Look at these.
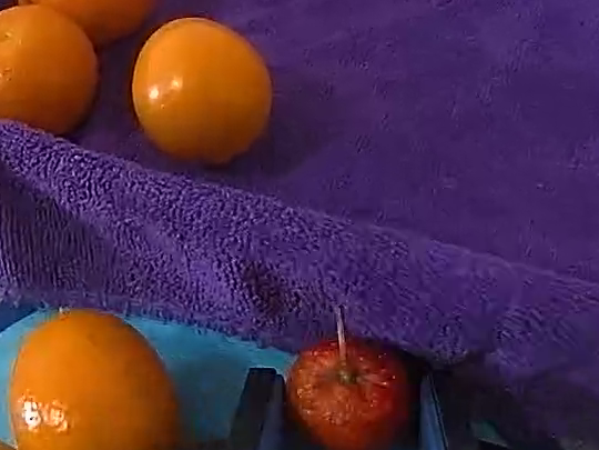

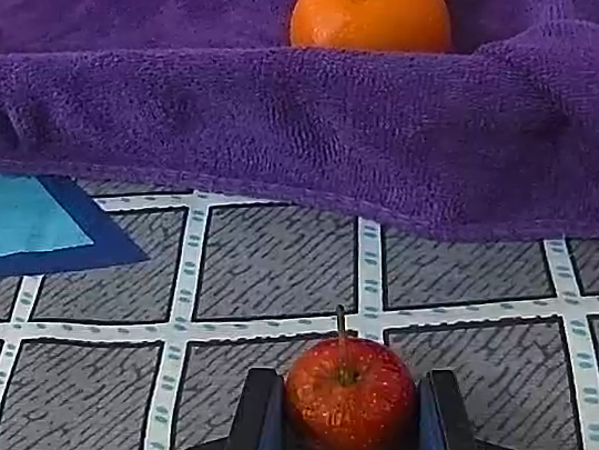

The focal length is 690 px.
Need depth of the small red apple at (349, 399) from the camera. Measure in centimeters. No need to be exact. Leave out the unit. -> 11
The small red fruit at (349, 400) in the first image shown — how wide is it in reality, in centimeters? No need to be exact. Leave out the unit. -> 2
